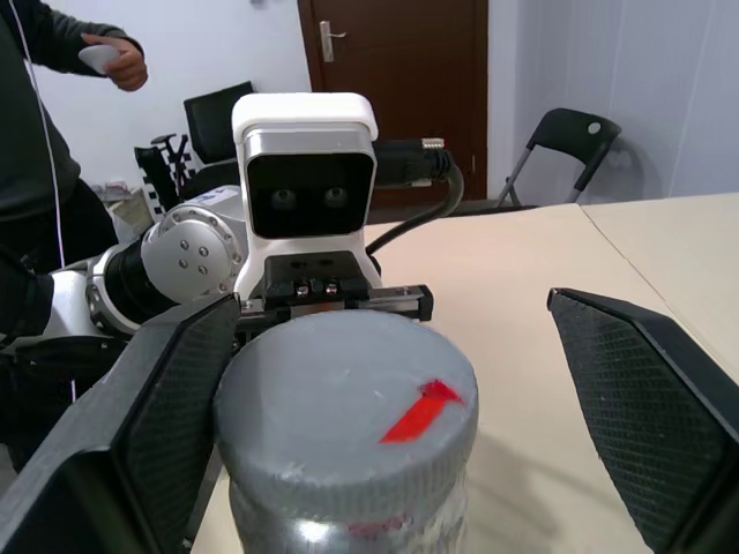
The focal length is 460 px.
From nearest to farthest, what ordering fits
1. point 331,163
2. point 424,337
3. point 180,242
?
point 424,337 → point 331,163 → point 180,242

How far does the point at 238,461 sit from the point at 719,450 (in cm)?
6.7

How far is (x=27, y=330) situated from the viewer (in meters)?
0.278

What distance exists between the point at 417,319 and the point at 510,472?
183 mm

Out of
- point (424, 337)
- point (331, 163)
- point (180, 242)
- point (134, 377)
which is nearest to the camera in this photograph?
point (134, 377)

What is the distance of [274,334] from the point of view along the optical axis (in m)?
0.094

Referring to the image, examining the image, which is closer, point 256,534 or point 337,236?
point 256,534

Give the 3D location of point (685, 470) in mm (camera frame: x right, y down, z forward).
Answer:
(43, 26, 61)

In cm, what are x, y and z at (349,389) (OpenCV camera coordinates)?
(-0.3, 2.0, 7.9)

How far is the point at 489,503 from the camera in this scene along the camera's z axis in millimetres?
274

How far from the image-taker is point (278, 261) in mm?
169

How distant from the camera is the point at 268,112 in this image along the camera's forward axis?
5.42 inches

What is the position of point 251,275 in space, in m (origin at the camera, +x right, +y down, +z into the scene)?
(-0.045, 0.000, 0.182)

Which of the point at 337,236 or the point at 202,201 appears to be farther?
the point at 202,201

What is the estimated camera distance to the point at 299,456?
0.068 metres

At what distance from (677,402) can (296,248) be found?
13.3 cm

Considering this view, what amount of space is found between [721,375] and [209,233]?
0.227 meters

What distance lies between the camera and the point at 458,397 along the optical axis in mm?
79

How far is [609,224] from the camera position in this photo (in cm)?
57.2

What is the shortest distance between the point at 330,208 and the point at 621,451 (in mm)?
114

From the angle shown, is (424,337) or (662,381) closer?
(662,381)

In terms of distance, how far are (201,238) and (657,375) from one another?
0.736 ft

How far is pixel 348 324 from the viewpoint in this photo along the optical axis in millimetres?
95
